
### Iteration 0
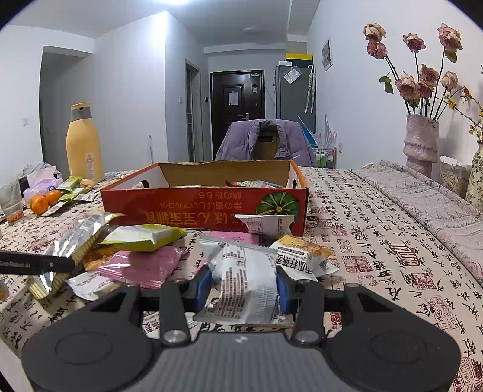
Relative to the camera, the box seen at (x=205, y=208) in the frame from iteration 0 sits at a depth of 310 millimetres.
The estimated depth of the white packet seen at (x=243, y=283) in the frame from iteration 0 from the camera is 116 millimetres.

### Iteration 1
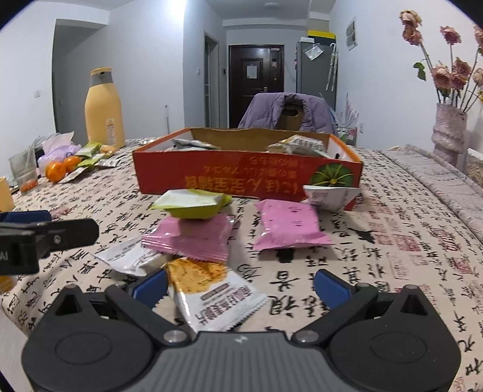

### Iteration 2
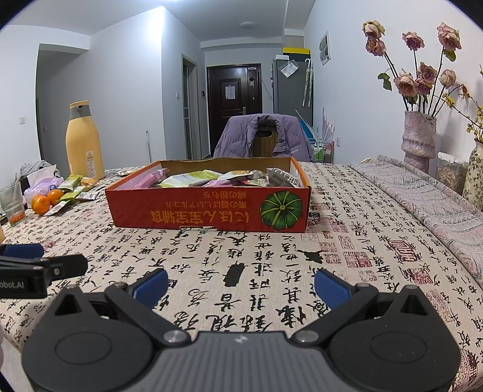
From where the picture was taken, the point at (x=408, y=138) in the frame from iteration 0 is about 571 millimetres away.
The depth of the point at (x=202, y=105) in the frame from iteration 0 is 4087 millimetres.
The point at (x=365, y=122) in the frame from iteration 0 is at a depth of 1262 millimetres.
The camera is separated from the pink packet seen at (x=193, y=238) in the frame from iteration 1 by 183 millimetres.
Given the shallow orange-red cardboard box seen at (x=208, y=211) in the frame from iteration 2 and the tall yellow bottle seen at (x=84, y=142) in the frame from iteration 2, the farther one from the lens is the tall yellow bottle.
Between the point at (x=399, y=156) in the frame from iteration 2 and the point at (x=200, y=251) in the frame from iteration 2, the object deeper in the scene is the point at (x=399, y=156) in the frame from iteration 2.
